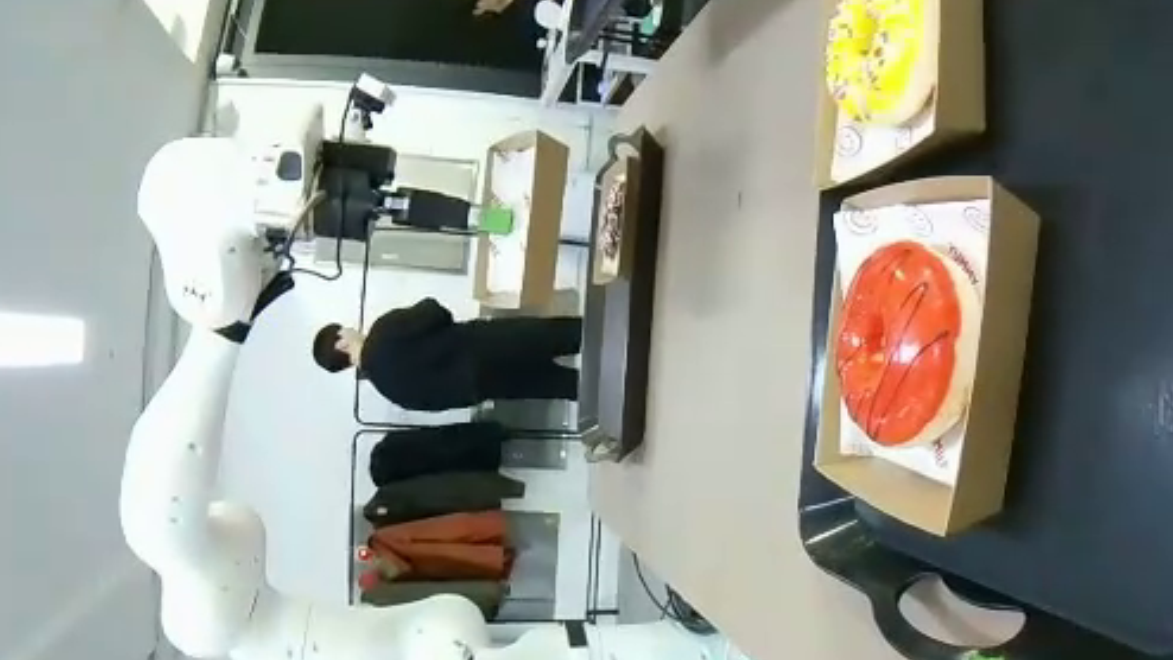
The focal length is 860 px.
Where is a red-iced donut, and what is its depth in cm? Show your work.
Pixel: (910, 316)
Edge pixels: (908, 243), (908, 445)
Size in the image = 445 - 243 = 202 px
True size: about 9.1 cm
Distance = focal length * true size / size in the image = 860 * 9.1 / 202 = 38.7 cm
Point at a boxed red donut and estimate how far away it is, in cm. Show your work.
Pixel: (936, 250)
Edge pixels: (910, 523), (941, 178)
Size in the image = sqrt((941 - 910)^2 + (523 - 178)^2) = 346 px
True size: about 15.2 cm
Distance = focal length * true size / size in the image = 860 * 15.2 / 346 = 37.8 cm
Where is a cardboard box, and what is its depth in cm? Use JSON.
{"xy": [924, 504], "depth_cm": 36.3}
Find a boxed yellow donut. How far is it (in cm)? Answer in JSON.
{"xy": [903, 32], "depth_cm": 37.4}
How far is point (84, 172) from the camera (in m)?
2.644
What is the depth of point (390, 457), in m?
4.307
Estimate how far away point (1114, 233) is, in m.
0.291
